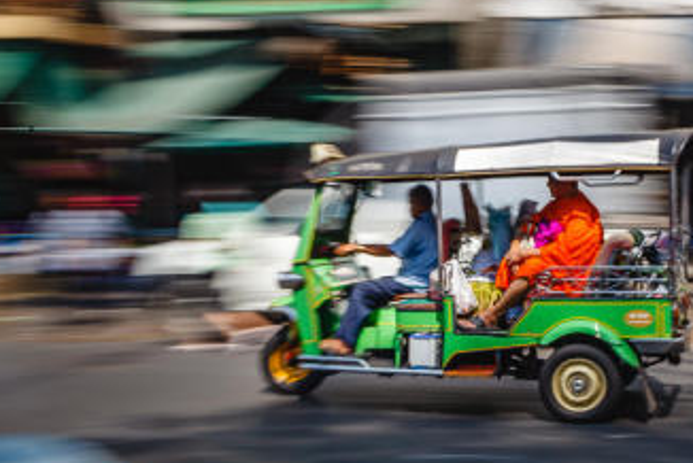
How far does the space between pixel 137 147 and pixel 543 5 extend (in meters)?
4.48

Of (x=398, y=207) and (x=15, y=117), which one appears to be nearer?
(x=398, y=207)

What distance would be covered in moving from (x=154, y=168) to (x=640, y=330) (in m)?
7.10

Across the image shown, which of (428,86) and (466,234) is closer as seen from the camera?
(466,234)

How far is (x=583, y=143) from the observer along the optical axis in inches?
244

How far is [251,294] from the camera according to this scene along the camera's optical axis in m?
9.71

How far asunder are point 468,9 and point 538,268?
5.39 m

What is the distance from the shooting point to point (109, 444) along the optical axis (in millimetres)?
6225

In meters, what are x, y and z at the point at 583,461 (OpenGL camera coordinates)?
(1.22, -1.19, -5.37)

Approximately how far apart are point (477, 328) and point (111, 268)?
16.2 ft

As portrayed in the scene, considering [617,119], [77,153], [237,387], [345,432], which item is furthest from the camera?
[77,153]

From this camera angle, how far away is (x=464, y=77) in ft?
32.0

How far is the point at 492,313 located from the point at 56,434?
272 centimetres

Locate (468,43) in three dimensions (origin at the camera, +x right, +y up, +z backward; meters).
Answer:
(1.32, 2.04, -11.25)

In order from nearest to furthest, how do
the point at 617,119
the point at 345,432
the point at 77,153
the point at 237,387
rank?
the point at 345,432, the point at 237,387, the point at 617,119, the point at 77,153

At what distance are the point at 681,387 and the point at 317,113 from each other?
5.66m

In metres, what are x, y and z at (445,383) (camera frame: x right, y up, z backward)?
(0.72, -1.10, -7.66)

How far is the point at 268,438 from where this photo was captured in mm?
6152

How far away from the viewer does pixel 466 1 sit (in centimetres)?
1112

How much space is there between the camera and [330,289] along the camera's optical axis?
704 cm

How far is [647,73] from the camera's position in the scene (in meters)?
9.85

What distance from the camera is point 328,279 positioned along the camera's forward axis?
7.10 meters

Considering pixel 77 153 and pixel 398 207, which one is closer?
pixel 398 207
